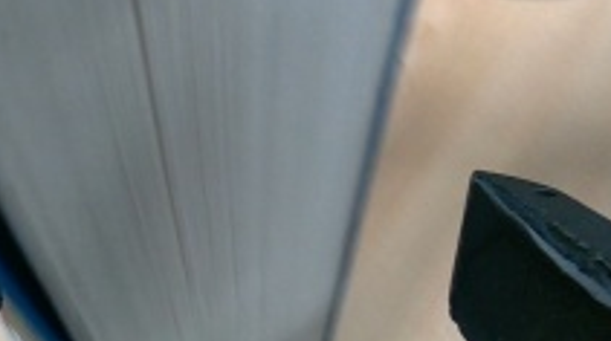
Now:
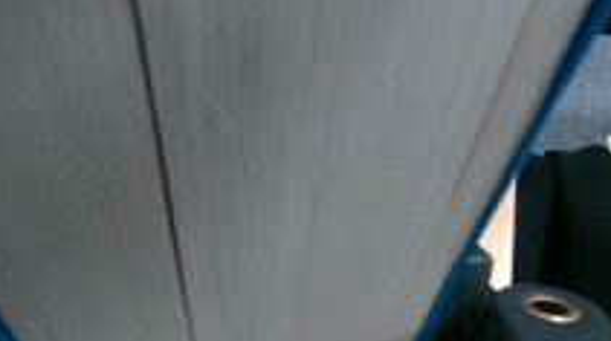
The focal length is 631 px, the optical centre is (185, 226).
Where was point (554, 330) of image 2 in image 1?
on the gripper
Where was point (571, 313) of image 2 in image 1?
on the gripper
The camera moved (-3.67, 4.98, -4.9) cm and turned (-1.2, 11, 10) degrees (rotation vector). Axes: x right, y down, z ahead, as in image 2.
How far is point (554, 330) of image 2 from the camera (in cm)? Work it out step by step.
In image 1: it moves with the camera, so can't triangulate
Estimated depth ≈ 7.1 cm
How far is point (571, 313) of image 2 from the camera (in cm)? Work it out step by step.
In image 1: it moves with the camera, so can't triangulate
Estimated depth ≈ 7.5 cm
